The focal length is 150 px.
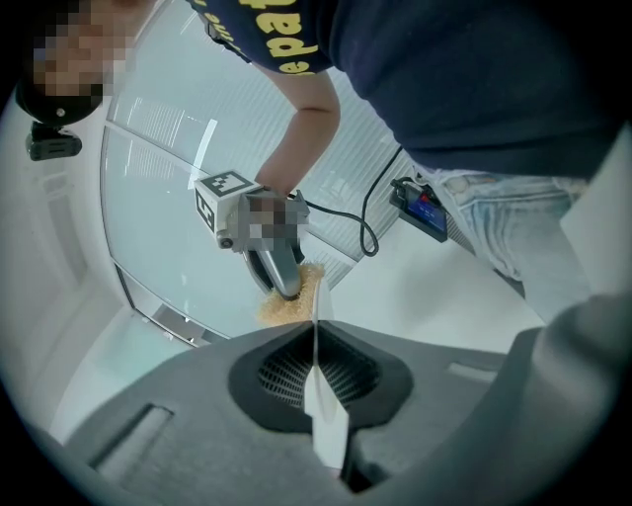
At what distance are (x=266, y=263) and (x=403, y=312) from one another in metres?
0.337

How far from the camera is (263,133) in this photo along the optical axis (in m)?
0.404

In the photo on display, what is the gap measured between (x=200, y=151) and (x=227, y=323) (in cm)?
106.0

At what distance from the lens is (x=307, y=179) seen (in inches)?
19.07

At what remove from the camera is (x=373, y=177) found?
47.6cm

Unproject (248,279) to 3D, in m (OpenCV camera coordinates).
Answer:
(-0.330, 0.155, 0.693)

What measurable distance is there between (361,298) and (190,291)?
994 mm

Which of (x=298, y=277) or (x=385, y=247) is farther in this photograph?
(x=385, y=247)

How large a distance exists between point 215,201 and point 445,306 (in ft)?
1.385

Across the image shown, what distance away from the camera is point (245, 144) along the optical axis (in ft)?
1.368

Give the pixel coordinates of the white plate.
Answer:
[321, 414]

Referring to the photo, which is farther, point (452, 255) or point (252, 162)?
point (252, 162)

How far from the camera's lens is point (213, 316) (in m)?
0.888

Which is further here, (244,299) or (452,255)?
(244,299)

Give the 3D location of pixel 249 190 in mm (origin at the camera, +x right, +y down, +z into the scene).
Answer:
(-81, -71, 168)

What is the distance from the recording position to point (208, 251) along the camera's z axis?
613mm

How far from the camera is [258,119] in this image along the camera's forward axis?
0.377m

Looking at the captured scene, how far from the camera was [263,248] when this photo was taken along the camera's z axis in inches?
6.50
